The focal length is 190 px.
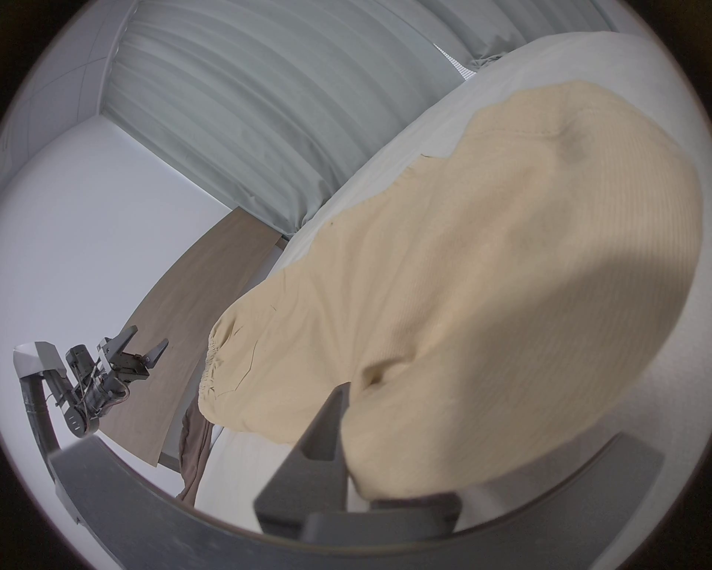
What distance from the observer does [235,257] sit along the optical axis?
102.7 centimetres

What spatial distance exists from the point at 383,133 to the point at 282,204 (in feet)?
2.483

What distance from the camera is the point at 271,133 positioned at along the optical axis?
831mm

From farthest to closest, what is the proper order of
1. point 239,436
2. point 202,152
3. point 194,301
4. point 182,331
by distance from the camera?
1. point 202,152
2. point 194,301
3. point 182,331
4. point 239,436

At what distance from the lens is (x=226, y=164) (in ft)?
3.193

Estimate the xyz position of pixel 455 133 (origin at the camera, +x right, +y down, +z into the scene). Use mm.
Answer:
(136, -206, 199)

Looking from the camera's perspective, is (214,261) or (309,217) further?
(309,217)

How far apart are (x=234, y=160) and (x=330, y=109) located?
68.4 cm

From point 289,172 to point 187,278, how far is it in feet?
2.694

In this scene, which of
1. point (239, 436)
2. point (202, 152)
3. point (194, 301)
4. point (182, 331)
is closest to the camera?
point (239, 436)

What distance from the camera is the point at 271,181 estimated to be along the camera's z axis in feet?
3.488

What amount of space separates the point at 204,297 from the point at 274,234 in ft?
2.159

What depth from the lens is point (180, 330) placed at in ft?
2.214

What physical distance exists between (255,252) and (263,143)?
659 millimetres

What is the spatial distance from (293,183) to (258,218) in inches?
14.97

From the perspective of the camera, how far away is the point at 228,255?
3.289ft

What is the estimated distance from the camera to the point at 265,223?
4.132 ft

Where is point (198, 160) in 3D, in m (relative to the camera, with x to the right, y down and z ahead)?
(-1.062, -0.851, 0.927)

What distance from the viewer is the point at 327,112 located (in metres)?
0.757

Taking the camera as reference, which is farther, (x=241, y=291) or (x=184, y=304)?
(x=241, y=291)

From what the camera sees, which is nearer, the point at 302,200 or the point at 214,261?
the point at 214,261

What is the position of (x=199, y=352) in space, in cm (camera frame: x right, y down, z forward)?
(-70.3, 30.0, 69.3)

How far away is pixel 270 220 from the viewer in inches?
48.92
